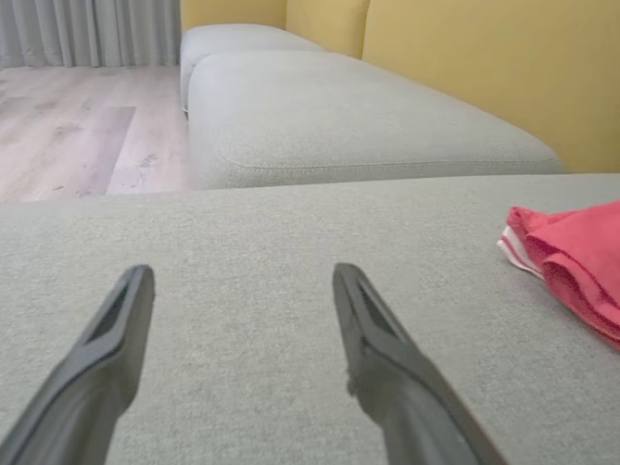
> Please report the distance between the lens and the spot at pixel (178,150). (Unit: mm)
1633 mm
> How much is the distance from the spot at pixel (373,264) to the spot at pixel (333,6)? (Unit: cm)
178.4 cm
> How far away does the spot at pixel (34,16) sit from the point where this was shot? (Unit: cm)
297.0 cm
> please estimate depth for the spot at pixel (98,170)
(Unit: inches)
55.8 in
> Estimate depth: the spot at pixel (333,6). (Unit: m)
1.834 m
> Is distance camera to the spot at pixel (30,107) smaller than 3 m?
yes
